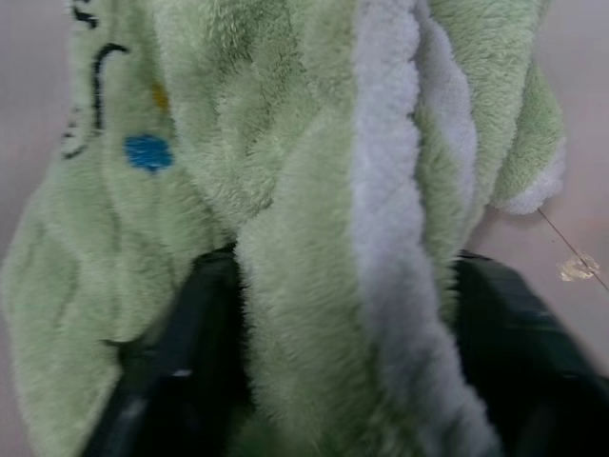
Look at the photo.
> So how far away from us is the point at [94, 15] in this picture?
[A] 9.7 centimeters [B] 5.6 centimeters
[A] 9.7 centimeters
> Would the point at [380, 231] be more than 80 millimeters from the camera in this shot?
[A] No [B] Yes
[A] No
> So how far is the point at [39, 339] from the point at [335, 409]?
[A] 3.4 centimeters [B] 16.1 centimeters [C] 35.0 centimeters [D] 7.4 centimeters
[D] 7.4 centimeters
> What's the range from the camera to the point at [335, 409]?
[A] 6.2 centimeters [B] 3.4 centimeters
[A] 6.2 centimeters
